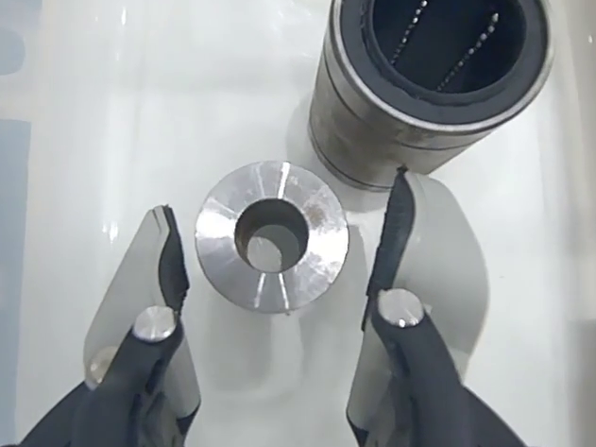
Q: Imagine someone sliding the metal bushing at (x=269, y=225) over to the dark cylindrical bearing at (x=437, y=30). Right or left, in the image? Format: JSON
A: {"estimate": "right"}
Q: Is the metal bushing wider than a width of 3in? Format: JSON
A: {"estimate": false}
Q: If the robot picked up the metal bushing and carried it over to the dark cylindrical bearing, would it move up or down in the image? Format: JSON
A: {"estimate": "up"}
